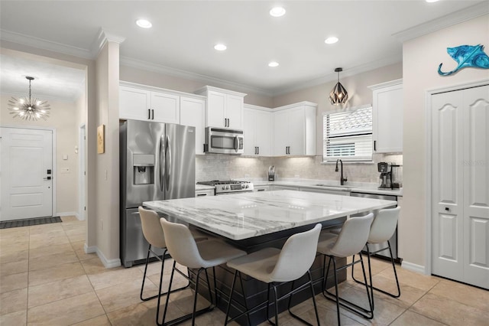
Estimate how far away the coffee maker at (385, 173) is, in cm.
395.3
